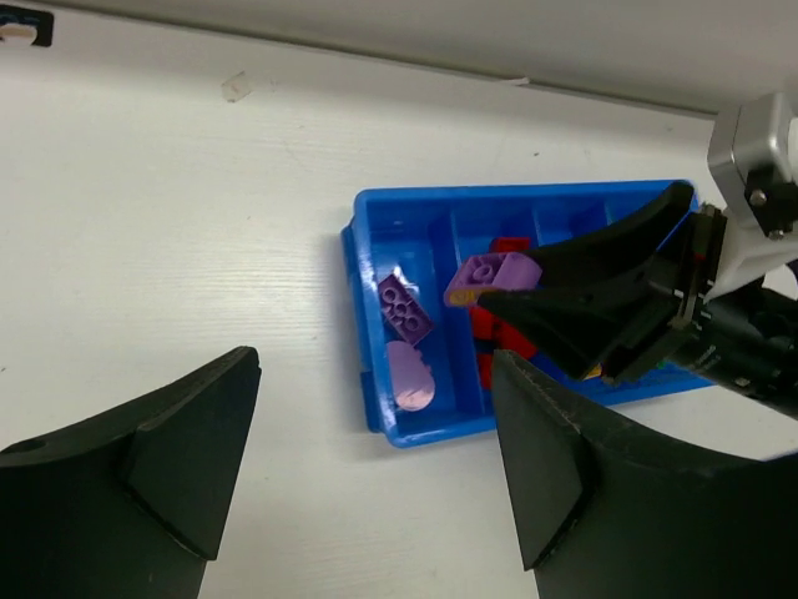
In the gripper's forward direction, the gap from the tips to the blue tray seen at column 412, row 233 measures 10 inches.
The along-axis distance from the fingertips to the purple studded lego seen at column 511, row 271 works out to 5 inches.
With respect to the fingers, the blue tray is located on the right.
Relative to the end effector, the purple studded lego seen at column 511, row 271 falls on the right.
